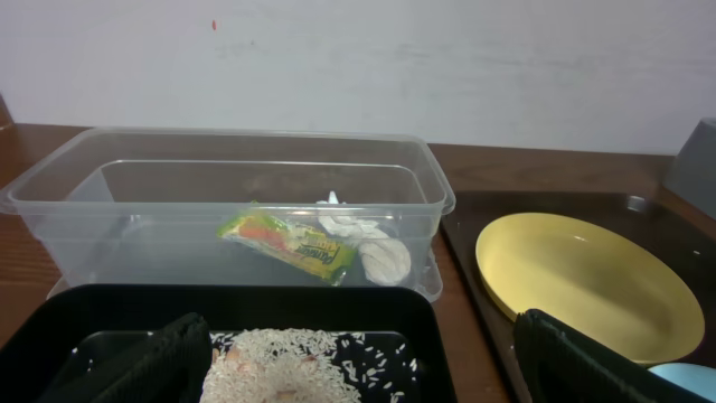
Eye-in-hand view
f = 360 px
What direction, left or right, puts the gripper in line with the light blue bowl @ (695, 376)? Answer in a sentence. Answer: Horizontally, the light blue bowl @ (695, 376) is offset from the gripper to the right.
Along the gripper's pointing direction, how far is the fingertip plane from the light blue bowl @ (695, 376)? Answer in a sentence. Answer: The remaining forward travel before the fingers are even with the light blue bowl @ (695, 376) is 8.1 cm.
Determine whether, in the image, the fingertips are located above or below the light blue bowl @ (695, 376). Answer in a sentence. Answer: In the image, the fingertips are above the light blue bowl @ (695, 376).
